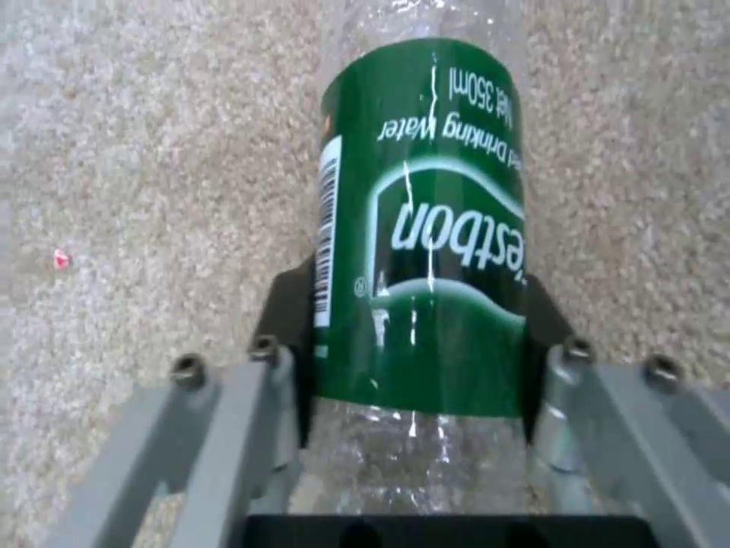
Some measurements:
Q: Who's closer to the camera, the point at 42,379 or the point at 411,60?
(1) the point at 411,60
(2) the point at 42,379
A: 1
Q: How far is the point at 255,112 from where the picture was taken?
(1) 169 mm
(2) 85 mm
A: 1
Q: Please report the distance between the lens and the bottle at 421,228.
(1) 24 mm
(2) 37 mm
(3) 57 mm
(4) 87 mm
A: 4
Q: Tell me if the point at 163,249 is farther away than the point at 506,201.
(1) Yes
(2) No
A: 1
